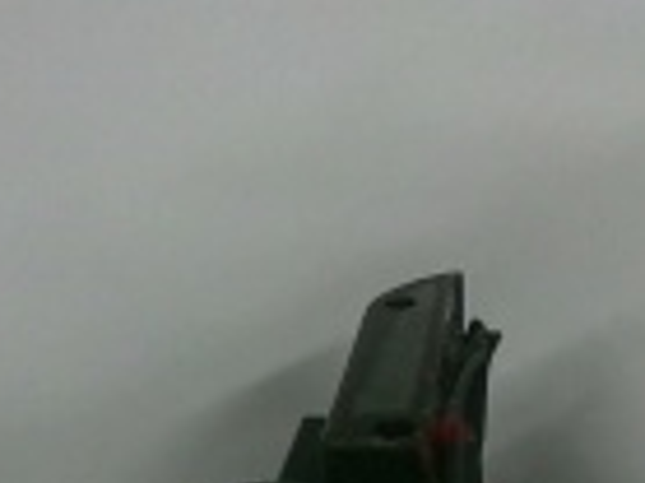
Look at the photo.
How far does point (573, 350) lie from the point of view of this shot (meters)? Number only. 0.126
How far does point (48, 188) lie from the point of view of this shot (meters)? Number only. 0.145
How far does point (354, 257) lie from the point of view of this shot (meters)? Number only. 0.135
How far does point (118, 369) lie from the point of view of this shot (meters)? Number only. 0.131
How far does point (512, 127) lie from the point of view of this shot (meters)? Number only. 0.143
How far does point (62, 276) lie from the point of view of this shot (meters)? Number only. 0.138
